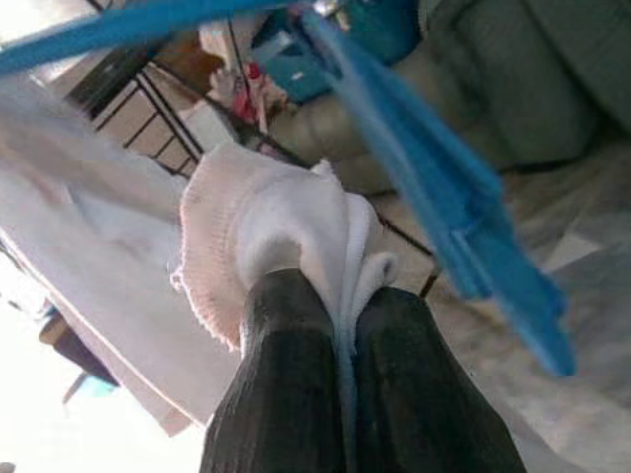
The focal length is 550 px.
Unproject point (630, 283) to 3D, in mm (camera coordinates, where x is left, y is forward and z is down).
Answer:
(-550, 953, 83)

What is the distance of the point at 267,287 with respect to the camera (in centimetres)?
8.2

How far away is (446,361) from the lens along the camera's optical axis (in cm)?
6.7

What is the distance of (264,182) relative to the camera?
109mm

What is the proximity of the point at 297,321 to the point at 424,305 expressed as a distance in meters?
0.020

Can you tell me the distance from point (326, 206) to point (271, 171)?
21 mm

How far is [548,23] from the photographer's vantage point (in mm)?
1021

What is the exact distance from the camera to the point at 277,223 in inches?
3.87

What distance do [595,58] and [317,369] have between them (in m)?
1.139

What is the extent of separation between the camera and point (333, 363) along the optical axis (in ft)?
0.224

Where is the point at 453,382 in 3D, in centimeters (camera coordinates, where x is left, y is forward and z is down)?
(-1.6, 6.4, 1.7)

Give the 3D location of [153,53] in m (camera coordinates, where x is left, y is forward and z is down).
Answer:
(0.202, 0.680, -0.227)

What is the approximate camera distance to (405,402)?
0.062 metres

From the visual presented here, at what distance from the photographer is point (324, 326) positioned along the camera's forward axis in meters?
0.073

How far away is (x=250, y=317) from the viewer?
0.078 meters
